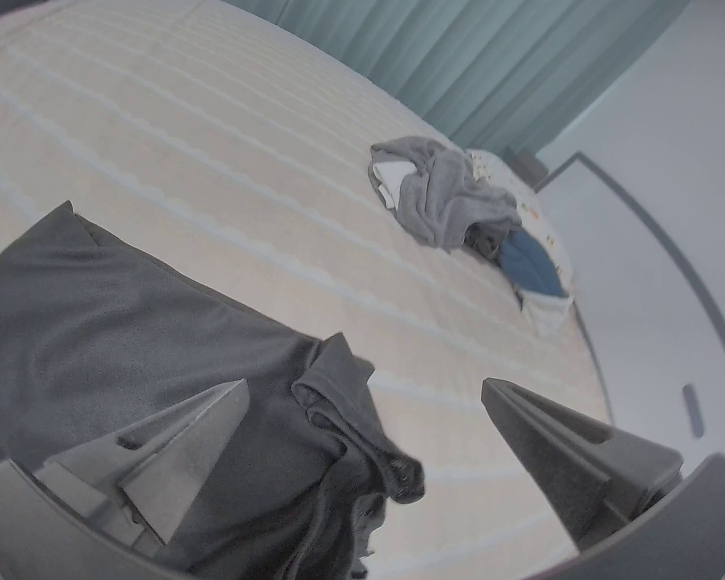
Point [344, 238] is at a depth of 286 mm.
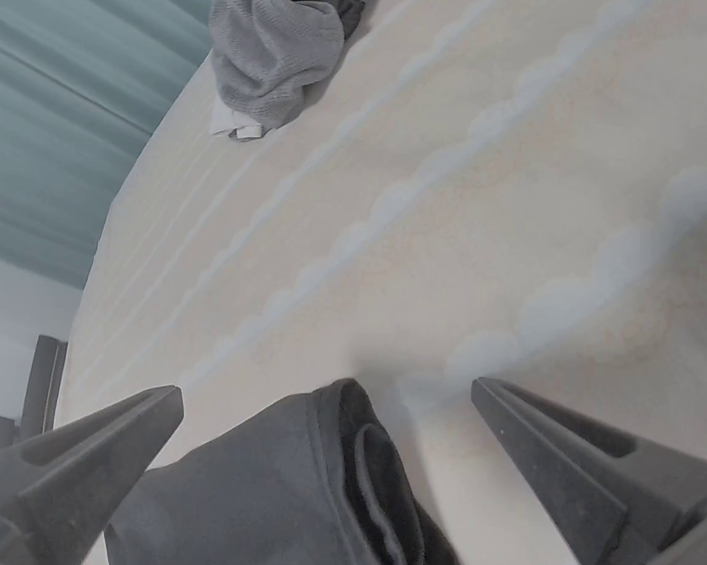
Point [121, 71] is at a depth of 972 mm.
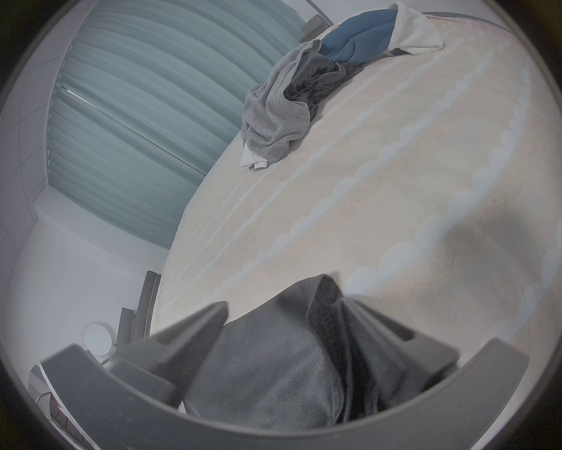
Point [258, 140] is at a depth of 235 mm.
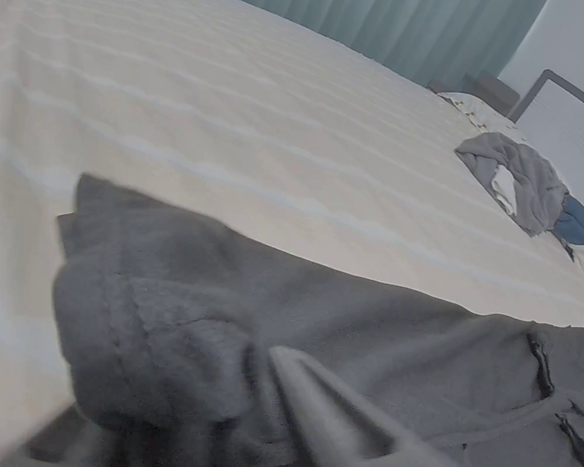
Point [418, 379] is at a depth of 174 mm.
